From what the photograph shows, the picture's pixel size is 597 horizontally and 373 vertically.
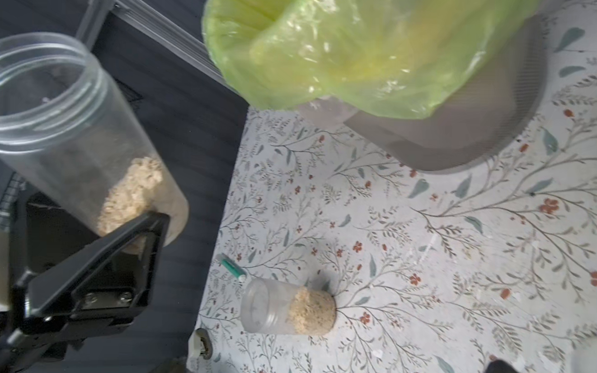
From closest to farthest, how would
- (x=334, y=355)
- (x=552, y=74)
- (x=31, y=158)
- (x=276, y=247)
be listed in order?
1. (x=31, y=158)
2. (x=552, y=74)
3. (x=334, y=355)
4. (x=276, y=247)

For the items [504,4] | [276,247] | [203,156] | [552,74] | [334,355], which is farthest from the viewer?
[203,156]

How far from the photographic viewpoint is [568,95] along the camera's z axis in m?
0.29

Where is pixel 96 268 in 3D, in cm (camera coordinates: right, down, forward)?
(-10.9, 4.3, 17.9)

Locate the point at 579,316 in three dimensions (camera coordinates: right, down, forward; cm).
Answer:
(24.7, 10.6, 23.3)

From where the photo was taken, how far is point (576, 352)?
227 millimetres

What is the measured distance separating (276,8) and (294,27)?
179 mm

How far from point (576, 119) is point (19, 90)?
42.4 centimetres

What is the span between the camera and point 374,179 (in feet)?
1.53

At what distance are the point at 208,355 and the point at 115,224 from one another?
0.57m

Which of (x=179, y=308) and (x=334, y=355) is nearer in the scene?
(x=334, y=355)

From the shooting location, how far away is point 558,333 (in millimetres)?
240

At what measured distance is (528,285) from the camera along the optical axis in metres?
0.27

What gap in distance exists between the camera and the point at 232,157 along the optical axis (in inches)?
36.17

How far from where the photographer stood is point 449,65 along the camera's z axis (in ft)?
0.62

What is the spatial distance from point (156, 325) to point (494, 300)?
0.74m

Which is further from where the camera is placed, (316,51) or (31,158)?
(316,51)

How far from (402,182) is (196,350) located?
523 mm

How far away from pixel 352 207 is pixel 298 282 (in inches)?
6.18

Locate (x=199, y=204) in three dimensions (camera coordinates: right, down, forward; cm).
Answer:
(-25.4, 4.7, 84.1)

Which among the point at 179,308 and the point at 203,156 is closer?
the point at 179,308

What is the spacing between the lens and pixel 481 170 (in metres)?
0.34

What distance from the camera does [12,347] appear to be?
7.60 inches
